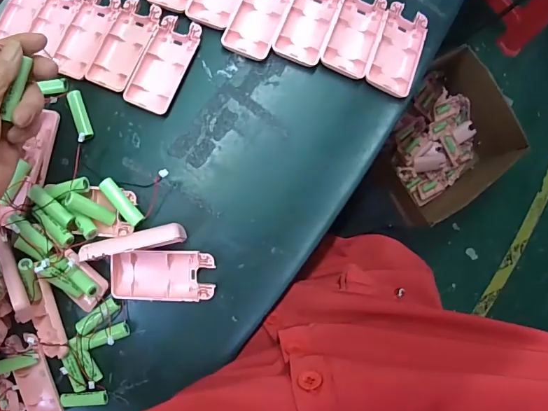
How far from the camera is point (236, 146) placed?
392mm

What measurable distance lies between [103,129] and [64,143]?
0.04 meters

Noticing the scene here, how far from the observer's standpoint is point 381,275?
45.4 cm

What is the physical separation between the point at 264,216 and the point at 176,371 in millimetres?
169

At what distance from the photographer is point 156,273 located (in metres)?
0.38

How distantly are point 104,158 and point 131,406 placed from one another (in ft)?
0.80

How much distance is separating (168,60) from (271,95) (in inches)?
4.04

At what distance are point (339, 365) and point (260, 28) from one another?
30.3 centimetres

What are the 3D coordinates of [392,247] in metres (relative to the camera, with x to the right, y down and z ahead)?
(0.145, 0.050, 0.510)

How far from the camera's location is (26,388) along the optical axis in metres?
0.36

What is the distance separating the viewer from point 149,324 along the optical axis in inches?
15.03

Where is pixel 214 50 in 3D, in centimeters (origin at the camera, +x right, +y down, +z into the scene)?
(-5.4, -14.8, 39.2)

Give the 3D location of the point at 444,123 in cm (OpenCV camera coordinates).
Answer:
(46.3, -21.6, 108.8)

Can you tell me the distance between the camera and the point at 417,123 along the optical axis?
106.4cm

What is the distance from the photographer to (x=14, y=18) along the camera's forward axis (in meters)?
0.38

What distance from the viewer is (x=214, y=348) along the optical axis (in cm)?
38.7

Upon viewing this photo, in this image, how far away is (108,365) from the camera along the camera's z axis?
37.7 centimetres
